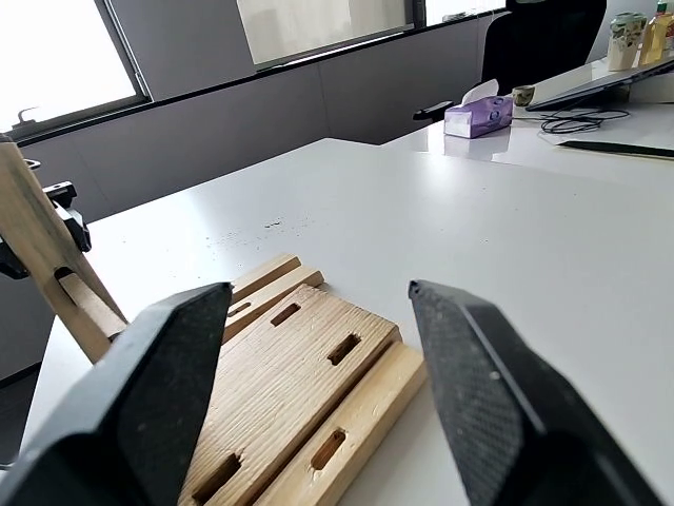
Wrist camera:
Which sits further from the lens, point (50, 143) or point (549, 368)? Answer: For point (549, 368) versus point (50, 143), the deeper object is point (50, 143).
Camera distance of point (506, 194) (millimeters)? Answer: The estimated depth of point (506, 194) from the camera is 479 mm.
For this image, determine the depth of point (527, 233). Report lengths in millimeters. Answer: The distance between the lens and point (527, 233) is 391 mm.
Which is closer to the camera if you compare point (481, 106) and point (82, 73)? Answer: Looking at point (481, 106) and point (82, 73), what sits nearer the lens is point (481, 106).
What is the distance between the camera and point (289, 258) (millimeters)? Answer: From the lens, point (289, 258) is about 420 mm away.
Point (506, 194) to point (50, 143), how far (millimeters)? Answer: The Euclidean distance from point (506, 194) to point (50, 143) measures 1376 mm.
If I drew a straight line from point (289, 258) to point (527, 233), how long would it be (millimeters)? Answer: The direct distance between point (289, 258) and point (527, 233) works out to 298 mm.
